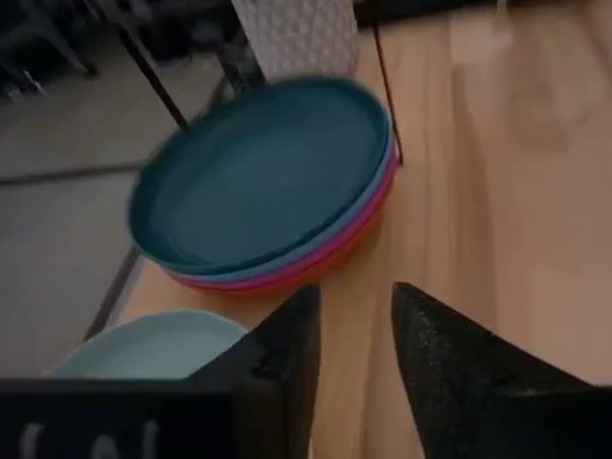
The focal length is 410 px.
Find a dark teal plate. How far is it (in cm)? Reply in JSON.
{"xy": [260, 172], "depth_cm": 32.0}
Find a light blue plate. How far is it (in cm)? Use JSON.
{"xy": [145, 347], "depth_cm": 25.5}
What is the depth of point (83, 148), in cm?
234.9
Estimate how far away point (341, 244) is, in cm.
24.4
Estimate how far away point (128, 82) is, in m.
2.732
